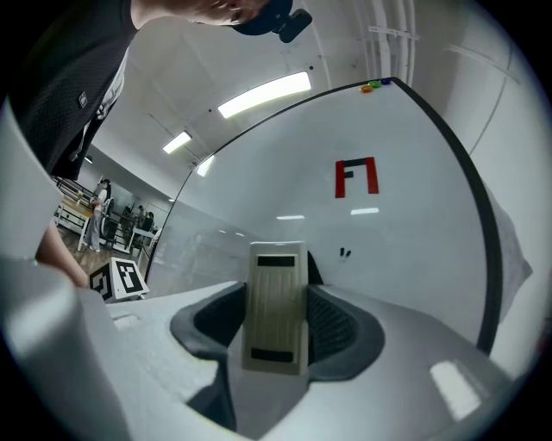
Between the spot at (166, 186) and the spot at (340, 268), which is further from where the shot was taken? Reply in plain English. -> It would be the spot at (166, 186).
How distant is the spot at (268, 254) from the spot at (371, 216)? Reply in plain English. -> I'd say 0.103 m.
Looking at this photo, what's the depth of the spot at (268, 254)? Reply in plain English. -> Approximately 0.105 m.
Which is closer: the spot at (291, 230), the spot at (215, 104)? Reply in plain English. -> The spot at (291, 230), it seems.
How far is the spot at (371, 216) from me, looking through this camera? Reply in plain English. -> I'd say 0.109 m.
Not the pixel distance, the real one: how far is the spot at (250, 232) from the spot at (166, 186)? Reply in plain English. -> About 4.511 m.
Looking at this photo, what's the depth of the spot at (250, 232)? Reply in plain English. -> About 0.195 m from the camera.
